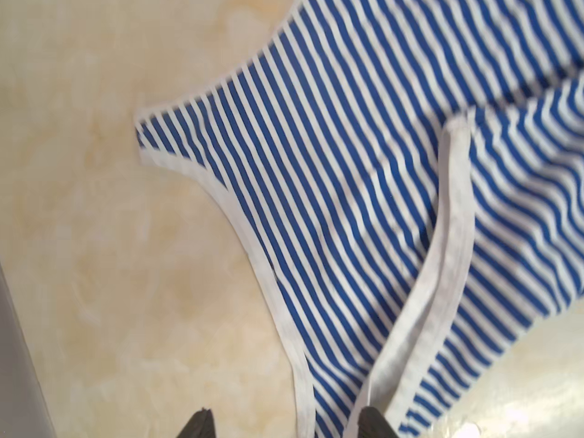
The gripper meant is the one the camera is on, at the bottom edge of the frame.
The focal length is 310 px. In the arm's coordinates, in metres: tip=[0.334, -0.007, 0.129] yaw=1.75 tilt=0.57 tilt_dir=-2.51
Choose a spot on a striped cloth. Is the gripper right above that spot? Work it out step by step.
Striped cloth: pixel (426, 230)
Spot straight below the gripper: (328, 343)
Error right in the image ≈ 0.062 m
Error up in the image ≈ 0.069 m
Image right, in the arm's axes = (cos(yaw), sin(yaw)) = (cos(1.75), sin(1.75)) = (-0.178, 0.984)
Image up, in the arm's axes = (-sin(yaw), cos(yaw)) = (-0.984, -0.178)
Move = error right × image right + error up × image up = 0.062 × (-0.178, 0.984) + 0.069 × (-0.984, -0.178) = (-0.079, 0.049) m
New position = tip + move = (0.334, -0.007) + (-0.079, 0.049) = (0.255, 0.042) m
Length of the move = √((-0.079)² + 0.049²) = 0.093 m
Lined up (within 0.02 m)? 0.093 ≥ 0.02, so no
